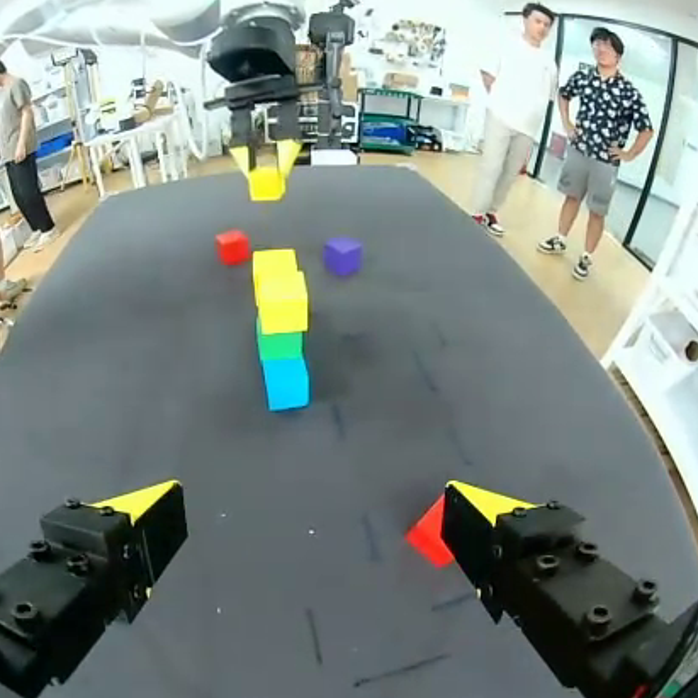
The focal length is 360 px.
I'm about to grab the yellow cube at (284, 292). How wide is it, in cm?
2.9 cm
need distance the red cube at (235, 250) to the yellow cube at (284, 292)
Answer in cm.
21.5 cm
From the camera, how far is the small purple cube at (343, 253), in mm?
374 mm
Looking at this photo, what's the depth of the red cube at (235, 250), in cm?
39.6 cm
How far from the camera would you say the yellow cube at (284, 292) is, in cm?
21.8 cm
